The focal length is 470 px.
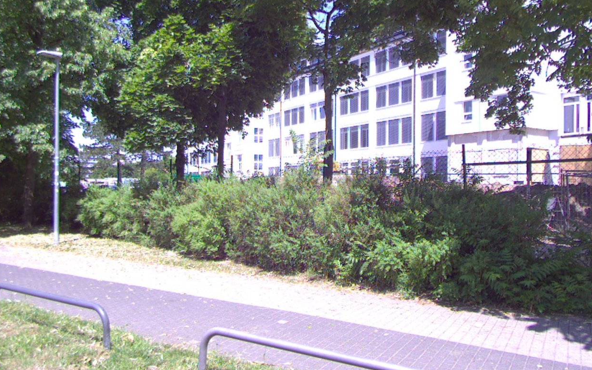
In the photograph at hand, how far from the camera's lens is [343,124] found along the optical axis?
5969 centimetres

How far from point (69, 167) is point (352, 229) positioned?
940 centimetres

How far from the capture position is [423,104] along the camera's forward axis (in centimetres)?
4859

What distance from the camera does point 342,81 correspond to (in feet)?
30.6

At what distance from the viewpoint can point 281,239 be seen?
26.1 feet

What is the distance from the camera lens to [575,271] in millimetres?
6254

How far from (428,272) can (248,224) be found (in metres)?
3.38

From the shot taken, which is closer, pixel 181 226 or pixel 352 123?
pixel 181 226

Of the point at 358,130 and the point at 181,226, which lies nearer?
the point at 181,226

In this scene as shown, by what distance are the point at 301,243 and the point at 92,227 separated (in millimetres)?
7278

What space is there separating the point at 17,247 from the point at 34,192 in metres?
7.48

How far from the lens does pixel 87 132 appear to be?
6473 centimetres

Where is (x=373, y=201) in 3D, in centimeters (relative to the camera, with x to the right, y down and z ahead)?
(132, 27, 816)

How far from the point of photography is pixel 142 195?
1157cm

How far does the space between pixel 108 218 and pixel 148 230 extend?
2.24 m

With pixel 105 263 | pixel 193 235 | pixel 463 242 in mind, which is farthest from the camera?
pixel 193 235

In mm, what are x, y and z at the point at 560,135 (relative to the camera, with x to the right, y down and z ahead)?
(20545, -3730, 37782)

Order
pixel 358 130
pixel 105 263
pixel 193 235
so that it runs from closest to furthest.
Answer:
pixel 105 263, pixel 193 235, pixel 358 130

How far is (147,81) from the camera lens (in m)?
10.8

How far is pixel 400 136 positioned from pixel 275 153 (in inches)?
1016

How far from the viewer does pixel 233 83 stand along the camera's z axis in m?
13.0

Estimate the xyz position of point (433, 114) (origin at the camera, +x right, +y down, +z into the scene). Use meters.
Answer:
(13.72, -6.71, 47.87)

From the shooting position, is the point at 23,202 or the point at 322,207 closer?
the point at 322,207
